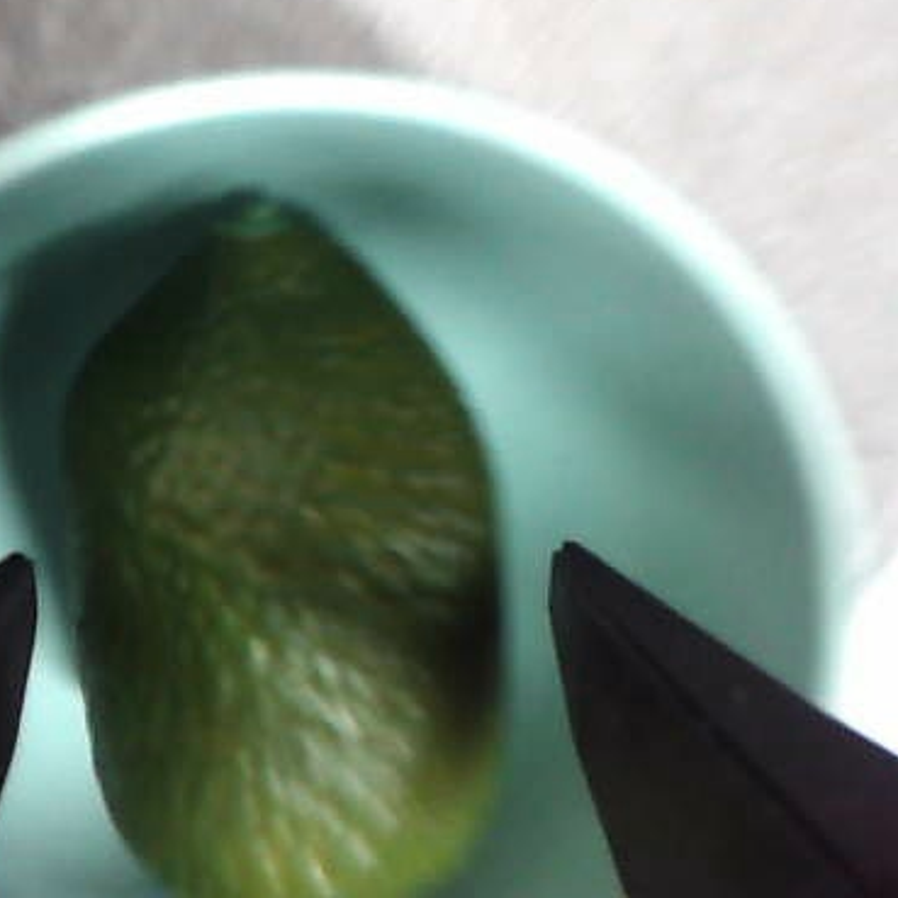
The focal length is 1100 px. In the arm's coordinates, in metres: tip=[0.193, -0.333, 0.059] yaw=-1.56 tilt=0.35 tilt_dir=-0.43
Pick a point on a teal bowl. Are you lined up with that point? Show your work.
Teal bowl: pixel (646, 393)
Going straight down, the gripper lands at: (307, 580)
Offset right in the picture ≈ 0.041 m
Offset up in the picture ≈ 0.020 m
Picture right, in the arm's axes = (cos(yaw), sin(yaw)) = (cos(-1.56), sin(-1.56)) = (0.011, -1.000)
Picture up, in the arm's axes = (-sin(yaw), cos(yaw)) = (1.000, 0.011)
Move = offset right × picture right + offset up × picture up = 0.041 × (0.011, -1.000) + 0.020 × (1.000, 0.011) = (0.020, -0.041) m
New position = tip + move = (0.193, -0.333) + (0.020, -0.041) = (0.213, -0.374) m
Distance to move = √(0.020² + (-0.041)²) = 0.046 m
Lined up (within 0.02 m)? 0.046 ≥ 0.02, so no
